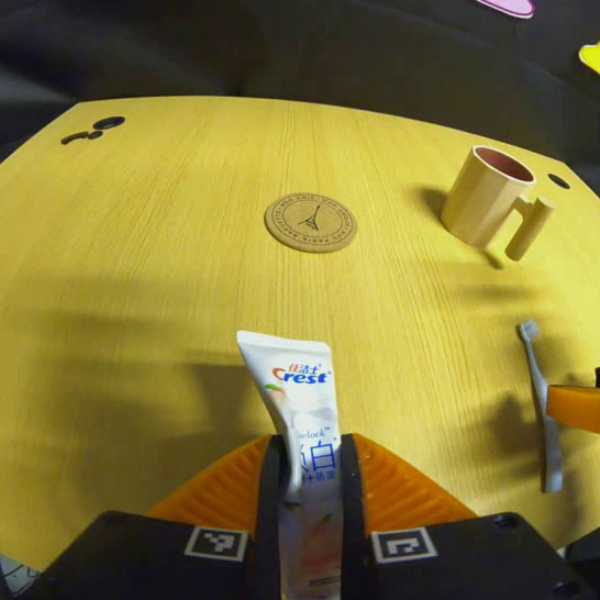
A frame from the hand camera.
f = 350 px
Q1. How wide does the round wooden coaster measure?
A1. about 0.090 m

Q2. Looking at this photo, what's the depth of the beige cup?
A2. about 0.304 m

Q3. What depth would a depth sensor at the camera report for the white toothpaste tube?
A3. about 0.143 m

Q4. Could you work out the distance between the white toothpaste tube near x=289, y=364 and the round wooden coaster near x=309, y=221?
A4. about 0.226 m

